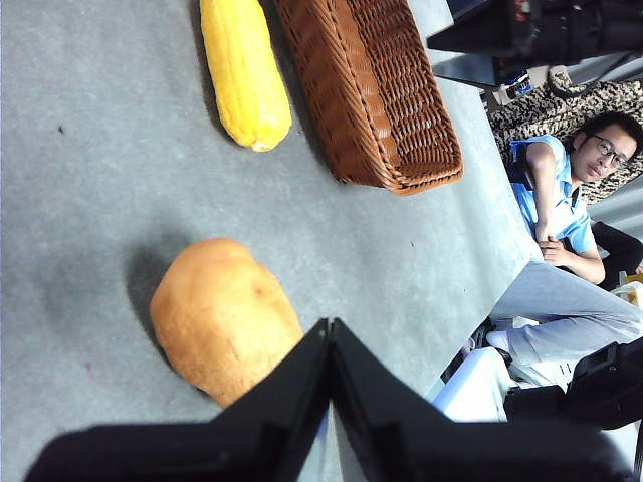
So is the yellow corn cob left of the fingers, or right of them?
=> Left, that's it.
lateral/vertical alignment correction for the brown woven wicker basket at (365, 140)
=> That's 2.6 centimeters right and 2.5 centimeters up.
How far in front of the tool tip does the yellow corn cob sit along the tool axis, ignoring sideways offset?
=> The yellow corn cob is 17.1 centimeters ahead.
Determine if the end effector, advanced 50 centimeters along its pointing direction, would still be short of the brown woven wicker basket. (Y/N)
=> N.
From the wrist camera's point of view, how high or low is the yellow corn cob relative to the gripper's aim?
=> Estimate: 5.2 centimeters up.
